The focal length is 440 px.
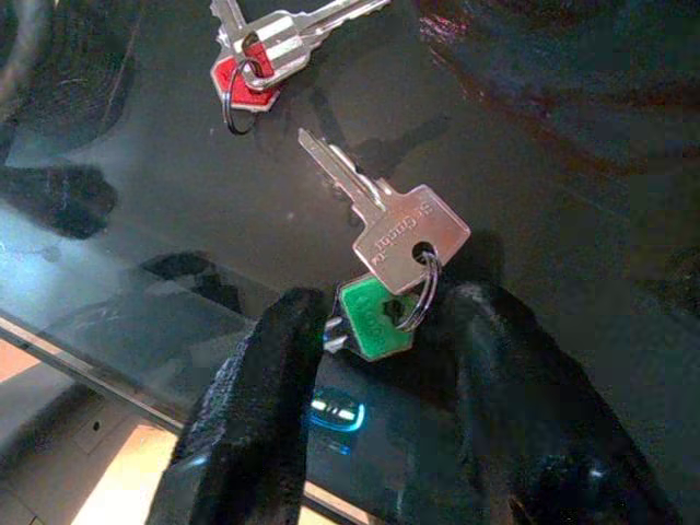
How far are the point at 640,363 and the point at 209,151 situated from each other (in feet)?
0.405

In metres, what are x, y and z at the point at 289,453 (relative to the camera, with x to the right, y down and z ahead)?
(-0.009, 0.030, 0.068)

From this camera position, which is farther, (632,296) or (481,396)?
(632,296)

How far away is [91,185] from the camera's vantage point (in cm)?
13.7

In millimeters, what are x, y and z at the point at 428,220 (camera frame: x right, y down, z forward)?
(18, -8, 98)

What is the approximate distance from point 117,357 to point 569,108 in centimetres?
13.7

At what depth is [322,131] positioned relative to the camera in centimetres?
11.8

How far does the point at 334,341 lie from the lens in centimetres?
10.1

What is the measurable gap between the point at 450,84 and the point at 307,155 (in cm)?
4.1

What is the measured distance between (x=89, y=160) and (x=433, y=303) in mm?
115

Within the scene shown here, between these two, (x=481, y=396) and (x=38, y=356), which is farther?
(x=38, y=356)

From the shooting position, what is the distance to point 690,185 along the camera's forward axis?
100 millimetres

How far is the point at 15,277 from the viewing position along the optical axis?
13.7 cm

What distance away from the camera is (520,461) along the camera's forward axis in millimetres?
61

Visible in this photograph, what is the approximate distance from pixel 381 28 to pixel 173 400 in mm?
113

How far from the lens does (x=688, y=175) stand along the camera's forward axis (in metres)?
0.101

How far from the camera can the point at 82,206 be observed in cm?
13.8

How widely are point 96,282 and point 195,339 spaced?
39 millimetres

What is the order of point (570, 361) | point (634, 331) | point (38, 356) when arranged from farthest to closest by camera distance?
point (38, 356), point (634, 331), point (570, 361)

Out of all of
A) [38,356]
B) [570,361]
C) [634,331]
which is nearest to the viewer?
[570,361]

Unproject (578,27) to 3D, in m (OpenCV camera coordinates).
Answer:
(0.052, -0.052, 0.100)

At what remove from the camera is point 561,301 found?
10.6 cm
